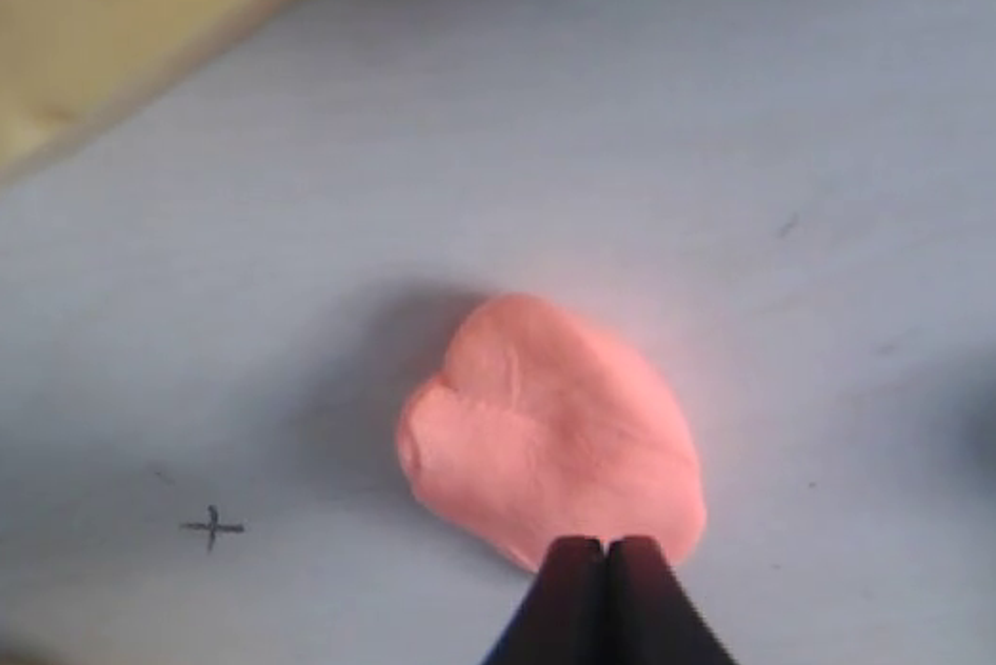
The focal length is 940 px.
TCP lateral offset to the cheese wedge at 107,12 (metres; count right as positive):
-0.052
